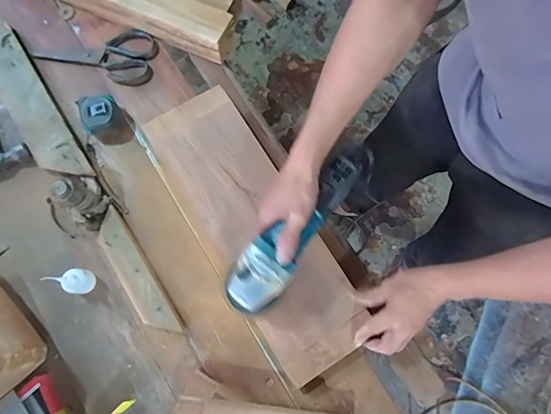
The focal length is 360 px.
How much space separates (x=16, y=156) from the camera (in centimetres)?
60.3

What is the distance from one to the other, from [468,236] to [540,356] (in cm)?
87.7

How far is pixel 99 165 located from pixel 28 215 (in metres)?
0.15

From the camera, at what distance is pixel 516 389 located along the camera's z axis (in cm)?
122.4

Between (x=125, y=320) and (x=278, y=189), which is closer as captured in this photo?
(x=278, y=189)

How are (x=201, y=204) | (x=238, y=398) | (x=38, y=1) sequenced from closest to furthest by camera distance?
(x=238, y=398) < (x=201, y=204) < (x=38, y=1)

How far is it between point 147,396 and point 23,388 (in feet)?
0.57

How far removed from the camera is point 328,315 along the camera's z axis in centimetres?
54.9

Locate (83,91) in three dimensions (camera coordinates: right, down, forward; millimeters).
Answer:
(-344, -207, 649)

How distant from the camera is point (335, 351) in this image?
542 mm

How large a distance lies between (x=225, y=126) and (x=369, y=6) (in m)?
0.31

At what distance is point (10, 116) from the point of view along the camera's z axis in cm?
63.8

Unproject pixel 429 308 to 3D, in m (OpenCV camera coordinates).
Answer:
(0.201, 0.133, 0.475)

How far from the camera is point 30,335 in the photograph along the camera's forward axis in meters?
0.52

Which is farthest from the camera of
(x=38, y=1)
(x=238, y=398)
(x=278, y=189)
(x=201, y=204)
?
(x=38, y=1)

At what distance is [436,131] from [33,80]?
71.6cm

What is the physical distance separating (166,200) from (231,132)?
0.522 ft

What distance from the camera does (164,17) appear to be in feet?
2.04

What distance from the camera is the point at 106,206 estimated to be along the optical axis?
0.60 m

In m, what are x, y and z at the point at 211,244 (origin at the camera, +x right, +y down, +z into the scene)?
(-0.101, 0.058, 0.568)

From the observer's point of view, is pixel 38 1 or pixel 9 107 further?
pixel 38 1

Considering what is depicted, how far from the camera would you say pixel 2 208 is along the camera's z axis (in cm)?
61.9

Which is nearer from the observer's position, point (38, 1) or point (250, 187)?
point (250, 187)
